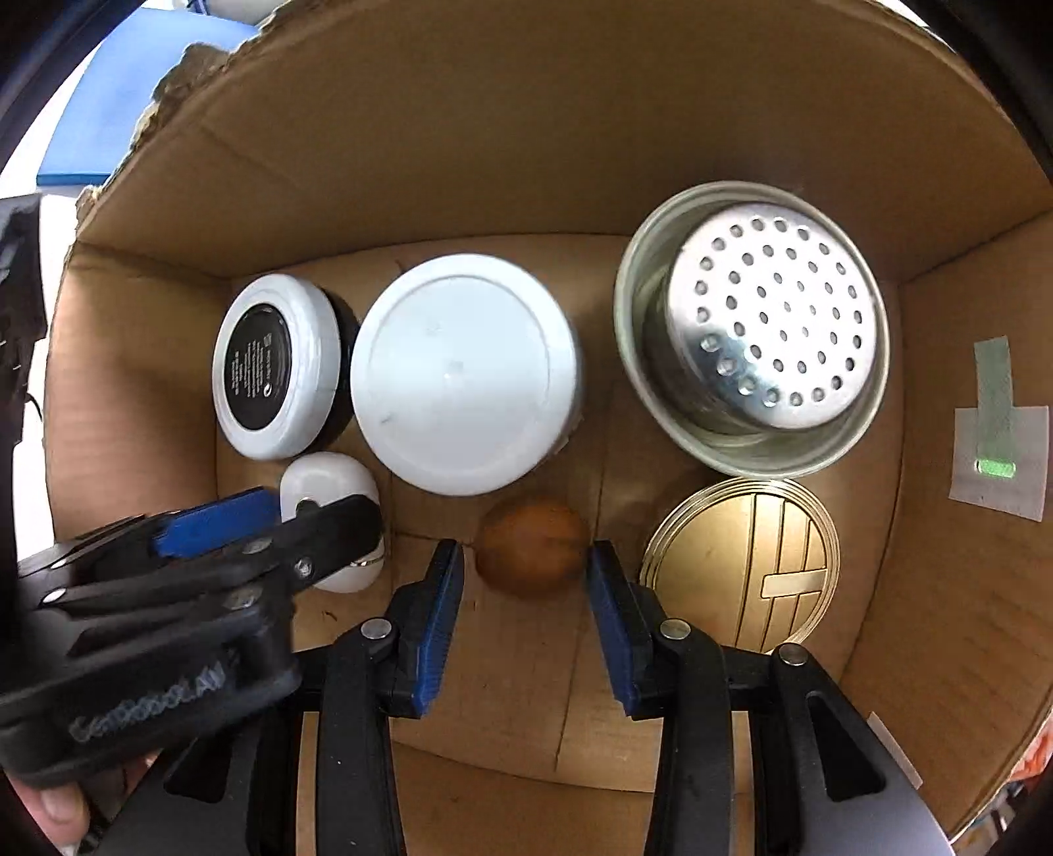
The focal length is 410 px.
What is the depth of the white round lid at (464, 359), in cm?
10.9
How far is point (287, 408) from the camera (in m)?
0.125
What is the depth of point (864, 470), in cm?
10.0
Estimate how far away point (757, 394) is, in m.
0.069
